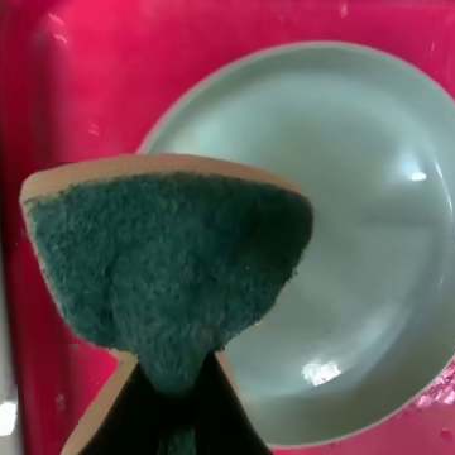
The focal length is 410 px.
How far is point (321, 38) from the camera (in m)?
0.191
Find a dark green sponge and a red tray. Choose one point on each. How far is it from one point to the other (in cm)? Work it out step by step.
Dark green sponge: pixel (169, 248), depth ≈ 8.3 cm
Red tray: pixel (96, 61), depth ≈ 17.7 cm
Offset in the image plane ≈ 8.4 cm
Depth offset = 17.7 − 8.3 = 9.4 cm
Straight-line distance = √(offset in the image plane² + depth offset²) = √(8.4² + 9.4²) = 12.6 cm
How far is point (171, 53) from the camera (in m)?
0.181
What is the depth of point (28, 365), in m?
0.192
